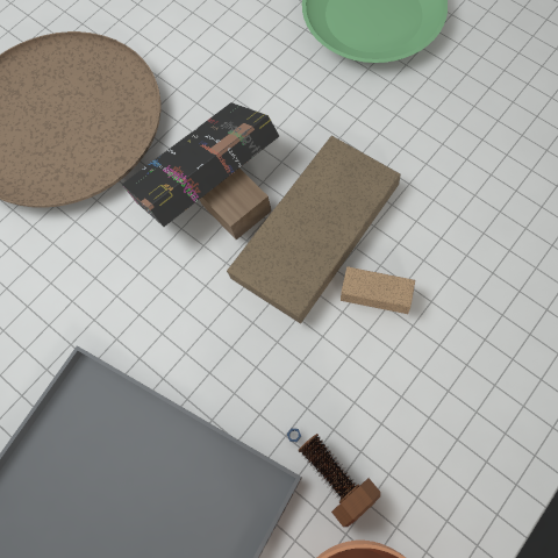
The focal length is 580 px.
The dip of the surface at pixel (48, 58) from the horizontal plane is 18°.
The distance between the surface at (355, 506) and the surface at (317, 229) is 8.6 inches.
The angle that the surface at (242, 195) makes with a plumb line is 90°.
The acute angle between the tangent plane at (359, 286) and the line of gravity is 90°.
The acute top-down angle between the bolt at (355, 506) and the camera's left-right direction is 51°.
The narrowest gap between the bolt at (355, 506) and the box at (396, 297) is 4.3 inches.
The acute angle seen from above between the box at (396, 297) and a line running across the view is 14°.
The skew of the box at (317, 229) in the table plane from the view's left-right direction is 55°.
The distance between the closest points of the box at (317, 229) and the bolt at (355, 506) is 3.6 inches.
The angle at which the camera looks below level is 69°.
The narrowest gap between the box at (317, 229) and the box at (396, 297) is 0.3 inches.
